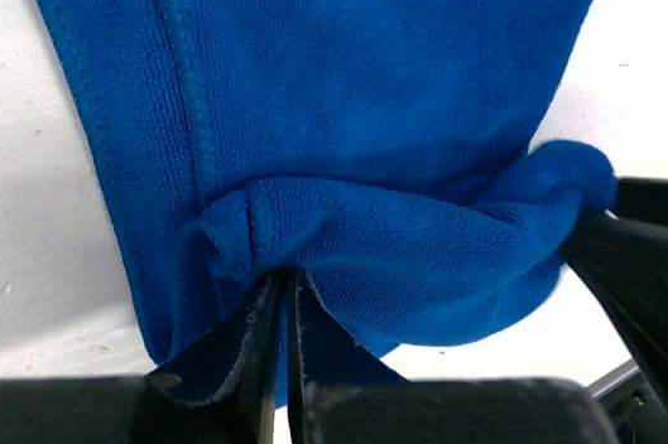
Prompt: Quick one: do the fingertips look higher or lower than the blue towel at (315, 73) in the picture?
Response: In the picture, the fingertips appear lower than the blue towel at (315, 73).

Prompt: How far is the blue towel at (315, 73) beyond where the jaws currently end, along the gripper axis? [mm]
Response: Something like 35 mm.

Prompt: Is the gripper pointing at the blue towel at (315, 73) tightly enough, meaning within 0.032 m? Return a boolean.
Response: False

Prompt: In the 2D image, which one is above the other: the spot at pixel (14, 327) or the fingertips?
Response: In the 2D image, the fingertips are above the spot at pixel (14, 327).

